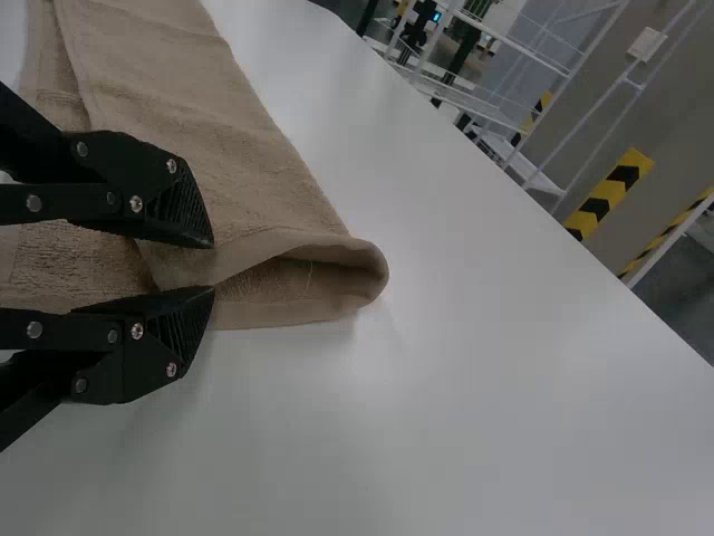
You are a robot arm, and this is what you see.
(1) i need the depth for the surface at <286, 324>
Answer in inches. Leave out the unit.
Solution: 9
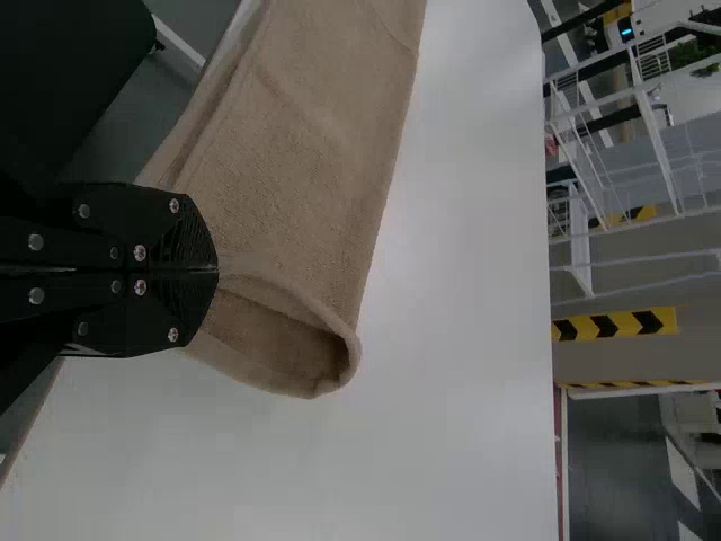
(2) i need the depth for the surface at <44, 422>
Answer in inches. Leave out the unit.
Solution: 7
